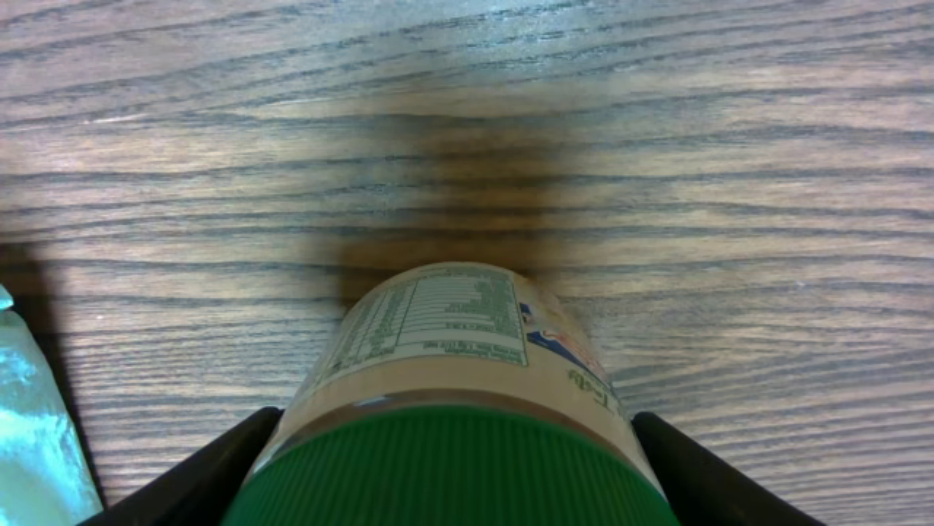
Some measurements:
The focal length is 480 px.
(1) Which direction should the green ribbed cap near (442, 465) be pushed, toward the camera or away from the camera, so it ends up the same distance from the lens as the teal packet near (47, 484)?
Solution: away from the camera
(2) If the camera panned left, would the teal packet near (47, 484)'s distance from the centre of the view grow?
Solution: no
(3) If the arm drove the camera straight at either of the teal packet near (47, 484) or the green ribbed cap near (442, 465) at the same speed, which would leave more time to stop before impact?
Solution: the teal packet
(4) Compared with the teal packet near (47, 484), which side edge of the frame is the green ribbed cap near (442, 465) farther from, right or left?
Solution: left
